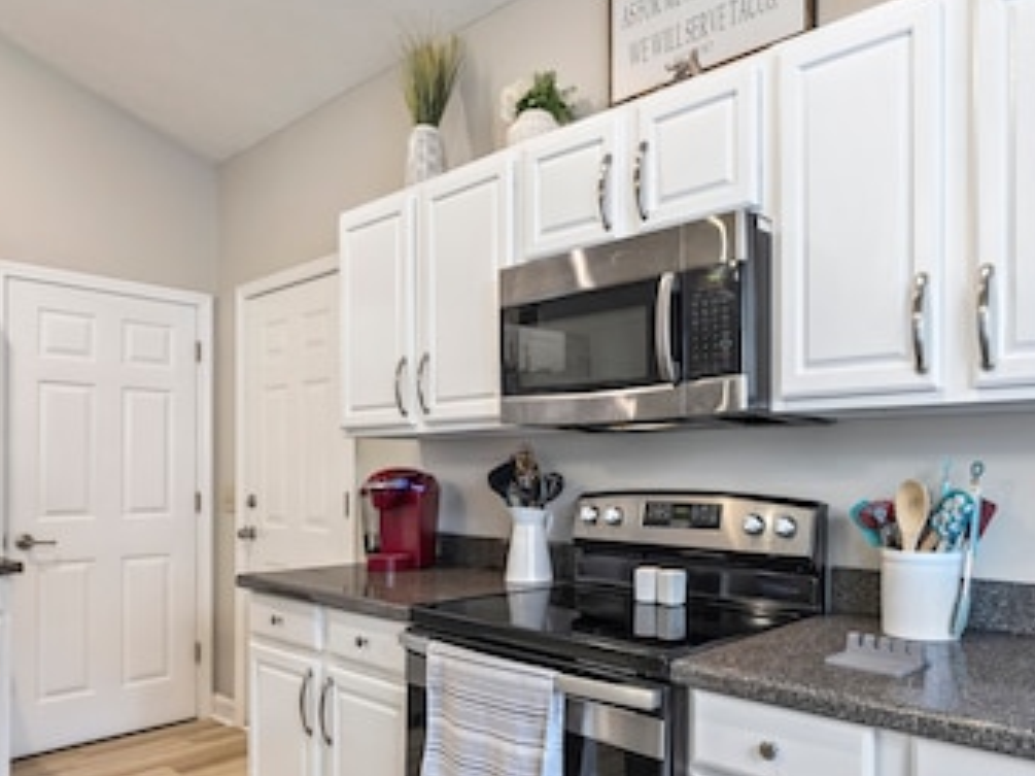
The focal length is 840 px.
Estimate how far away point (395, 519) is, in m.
2.768
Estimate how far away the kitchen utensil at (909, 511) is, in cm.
167.2
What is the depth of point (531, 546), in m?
2.400
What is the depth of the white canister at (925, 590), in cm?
162.3
